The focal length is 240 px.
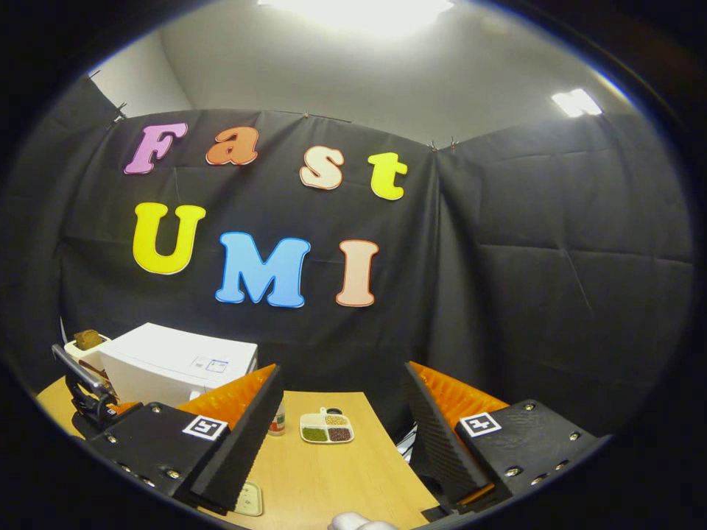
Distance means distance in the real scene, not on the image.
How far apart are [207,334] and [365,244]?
0.781 m

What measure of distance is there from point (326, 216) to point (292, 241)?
7.45 inches

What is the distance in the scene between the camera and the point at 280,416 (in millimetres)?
483

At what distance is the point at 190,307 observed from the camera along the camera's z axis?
747 mm

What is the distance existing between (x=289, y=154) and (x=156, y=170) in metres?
0.624

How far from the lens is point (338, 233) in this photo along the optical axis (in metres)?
0.963

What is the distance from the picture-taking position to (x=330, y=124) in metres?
1.006

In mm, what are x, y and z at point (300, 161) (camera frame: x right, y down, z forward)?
(-226, -520, 936)

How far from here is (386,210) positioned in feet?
3.429

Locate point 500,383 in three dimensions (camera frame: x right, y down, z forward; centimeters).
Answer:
(50.6, 44.5, 59.0)

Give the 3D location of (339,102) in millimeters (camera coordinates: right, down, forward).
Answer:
(-67, -1173, 1167)

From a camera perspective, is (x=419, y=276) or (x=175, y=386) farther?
(x=419, y=276)

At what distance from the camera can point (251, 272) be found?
84.1 centimetres

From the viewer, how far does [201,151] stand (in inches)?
30.41

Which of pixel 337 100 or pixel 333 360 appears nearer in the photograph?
pixel 333 360

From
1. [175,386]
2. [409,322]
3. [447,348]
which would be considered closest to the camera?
[175,386]

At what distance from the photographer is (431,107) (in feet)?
3.931

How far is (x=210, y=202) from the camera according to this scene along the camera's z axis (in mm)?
793

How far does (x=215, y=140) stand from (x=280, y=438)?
4.305 ft

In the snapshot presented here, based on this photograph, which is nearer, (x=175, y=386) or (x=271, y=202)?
(x=175, y=386)

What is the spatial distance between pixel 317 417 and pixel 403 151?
140.3 cm

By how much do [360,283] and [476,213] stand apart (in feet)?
1.912

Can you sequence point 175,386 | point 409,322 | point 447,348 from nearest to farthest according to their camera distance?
point 175,386 < point 447,348 < point 409,322
